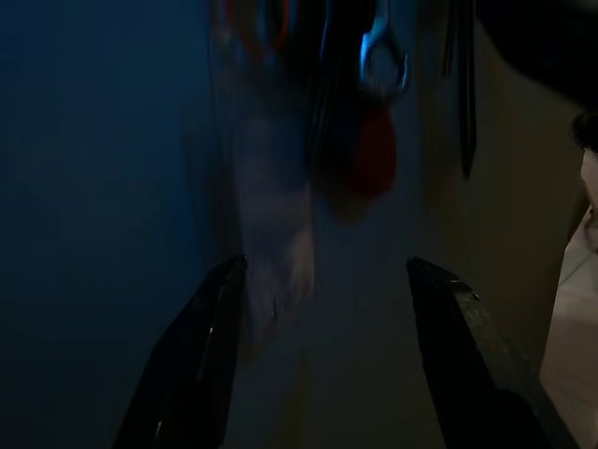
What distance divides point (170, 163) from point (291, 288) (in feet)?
0.210

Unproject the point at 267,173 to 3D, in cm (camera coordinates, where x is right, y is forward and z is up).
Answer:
(-1.0, 12.4, 1.7)

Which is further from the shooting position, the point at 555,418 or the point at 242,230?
the point at 242,230

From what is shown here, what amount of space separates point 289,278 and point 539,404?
0.091 metres

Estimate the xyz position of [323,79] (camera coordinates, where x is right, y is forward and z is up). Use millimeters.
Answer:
(9, 129, 50)

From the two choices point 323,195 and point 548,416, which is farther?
point 323,195

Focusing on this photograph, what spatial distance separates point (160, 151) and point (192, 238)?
0.028 m

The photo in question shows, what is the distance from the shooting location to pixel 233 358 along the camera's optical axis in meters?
0.091

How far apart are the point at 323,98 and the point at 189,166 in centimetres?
5.4

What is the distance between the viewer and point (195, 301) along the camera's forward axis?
83mm

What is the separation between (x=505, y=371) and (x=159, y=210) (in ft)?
0.303

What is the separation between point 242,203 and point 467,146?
156 mm

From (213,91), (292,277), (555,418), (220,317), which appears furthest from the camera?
(292,277)

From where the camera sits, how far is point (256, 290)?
0.130 metres

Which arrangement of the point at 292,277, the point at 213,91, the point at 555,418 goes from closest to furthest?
the point at 555,418, the point at 213,91, the point at 292,277

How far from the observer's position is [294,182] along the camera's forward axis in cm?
13.3

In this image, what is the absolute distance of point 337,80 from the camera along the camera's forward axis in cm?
13.0

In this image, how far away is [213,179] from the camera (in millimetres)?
114

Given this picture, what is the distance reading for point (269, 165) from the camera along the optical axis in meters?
0.124

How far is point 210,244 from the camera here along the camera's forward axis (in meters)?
0.118

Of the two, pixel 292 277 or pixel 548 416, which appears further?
pixel 292 277

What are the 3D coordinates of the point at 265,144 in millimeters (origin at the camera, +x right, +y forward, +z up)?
(-11, 121, 26)

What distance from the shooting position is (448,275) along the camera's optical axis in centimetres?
9.1
